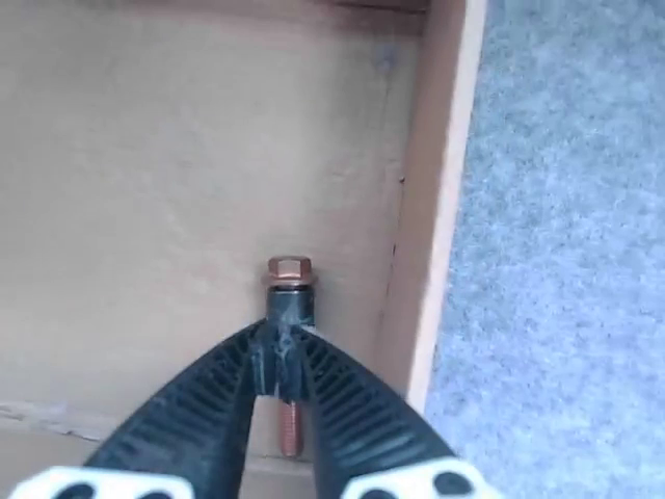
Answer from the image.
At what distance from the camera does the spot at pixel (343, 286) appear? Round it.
It's 0.19 m away.
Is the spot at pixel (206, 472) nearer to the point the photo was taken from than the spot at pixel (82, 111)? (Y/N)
Y
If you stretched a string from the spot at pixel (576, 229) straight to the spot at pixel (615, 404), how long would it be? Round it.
That's roughly 0.07 m.
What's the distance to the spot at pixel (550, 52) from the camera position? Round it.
That's 0.18 m.
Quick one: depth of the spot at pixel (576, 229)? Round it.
0.18 m.
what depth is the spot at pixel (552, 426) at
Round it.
Estimated at 0.18 m.
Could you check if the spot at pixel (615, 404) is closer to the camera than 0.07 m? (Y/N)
N
